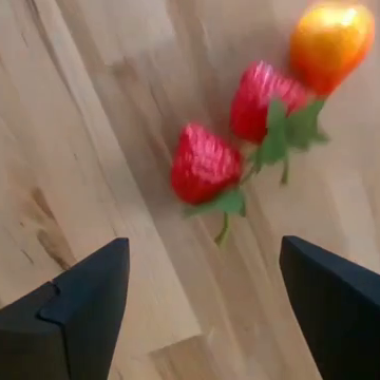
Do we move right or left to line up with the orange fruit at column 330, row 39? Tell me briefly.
Easy: right.
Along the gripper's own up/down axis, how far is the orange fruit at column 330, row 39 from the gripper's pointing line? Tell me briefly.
Roughly 6.4 centimetres up.
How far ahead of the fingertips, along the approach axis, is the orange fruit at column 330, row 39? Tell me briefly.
Close to 4.6 centimetres.
